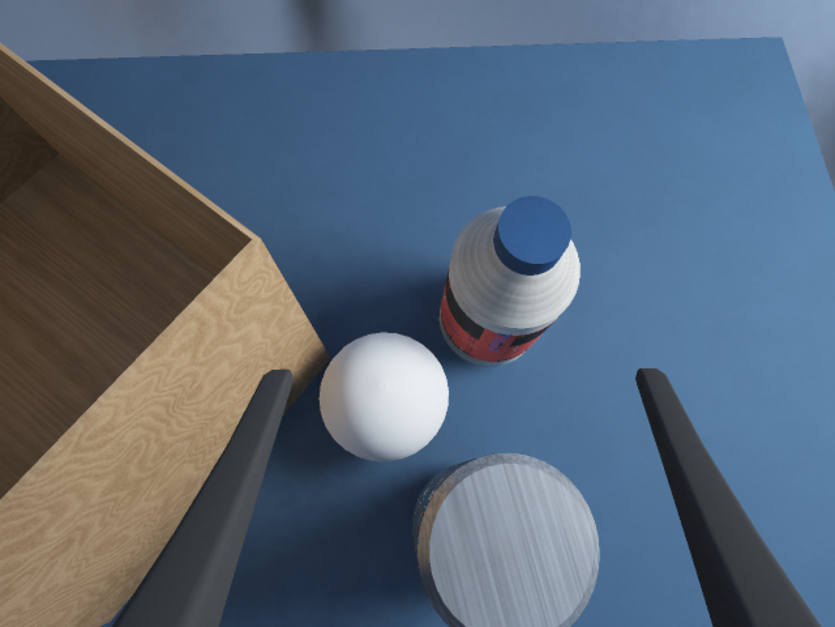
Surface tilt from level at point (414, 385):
26 deg
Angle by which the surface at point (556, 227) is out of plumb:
90 deg
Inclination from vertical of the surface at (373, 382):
81 deg
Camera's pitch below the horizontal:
73 deg
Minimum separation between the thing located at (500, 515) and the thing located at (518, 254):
5.7 centimetres
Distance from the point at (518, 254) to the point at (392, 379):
8.9 centimetres
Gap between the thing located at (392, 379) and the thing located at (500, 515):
1.6 centimetres
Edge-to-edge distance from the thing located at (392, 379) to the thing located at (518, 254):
1.7 centimetres
